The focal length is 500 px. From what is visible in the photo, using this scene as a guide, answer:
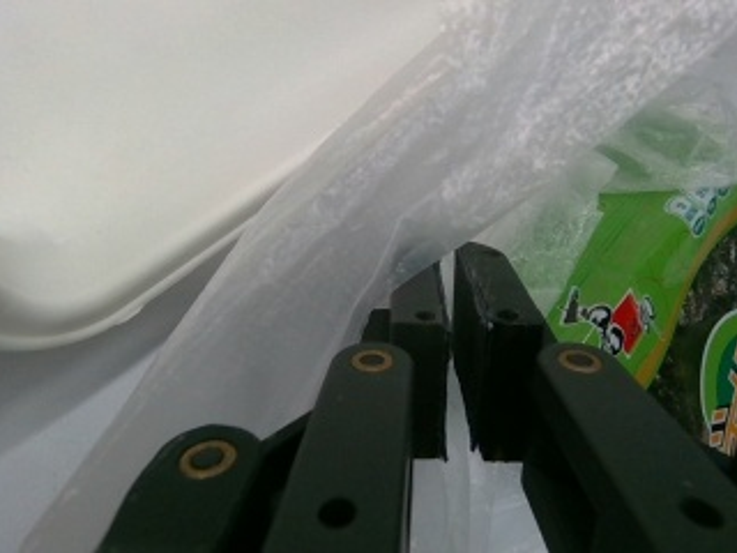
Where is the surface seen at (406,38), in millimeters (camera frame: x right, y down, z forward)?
(10, -65, 135)

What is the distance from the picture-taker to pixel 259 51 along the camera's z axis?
0.402ft

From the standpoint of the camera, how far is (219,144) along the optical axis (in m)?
0.114

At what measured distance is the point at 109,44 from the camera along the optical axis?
112 millimetres

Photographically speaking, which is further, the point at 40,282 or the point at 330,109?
the point at 330,109

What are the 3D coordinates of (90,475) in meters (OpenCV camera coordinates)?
(-0.049, 0.035, 0.090)

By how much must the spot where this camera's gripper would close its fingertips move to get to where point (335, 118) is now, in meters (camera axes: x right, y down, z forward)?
(-0.024, -0.041, 0.013)

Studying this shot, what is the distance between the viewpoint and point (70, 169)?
0.338 feet

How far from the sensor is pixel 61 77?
0.107 metres

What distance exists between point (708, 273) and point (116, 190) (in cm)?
14.5

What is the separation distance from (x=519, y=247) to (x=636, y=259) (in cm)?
3.0

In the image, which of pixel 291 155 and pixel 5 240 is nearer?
pixel 5 240

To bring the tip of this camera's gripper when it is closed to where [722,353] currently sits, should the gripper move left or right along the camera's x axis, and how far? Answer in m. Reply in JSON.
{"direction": "right", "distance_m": 0.076}

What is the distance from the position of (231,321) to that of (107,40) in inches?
2.82

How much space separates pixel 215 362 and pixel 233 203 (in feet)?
0.125

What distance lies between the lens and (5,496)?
0.086 meters

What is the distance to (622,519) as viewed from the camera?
4.6 cm

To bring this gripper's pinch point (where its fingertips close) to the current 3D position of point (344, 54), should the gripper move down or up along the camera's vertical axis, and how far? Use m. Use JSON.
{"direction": "up", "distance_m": 0.060}

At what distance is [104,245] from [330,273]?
4.6 centimetres

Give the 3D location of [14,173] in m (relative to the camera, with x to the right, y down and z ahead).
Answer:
(-0.068, -0.020, 0.100)

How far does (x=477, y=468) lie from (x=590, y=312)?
0.043 meters

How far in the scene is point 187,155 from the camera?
111 millimetres

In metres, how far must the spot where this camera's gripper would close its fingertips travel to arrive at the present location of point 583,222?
0.043

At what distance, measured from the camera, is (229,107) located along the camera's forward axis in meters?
0.117
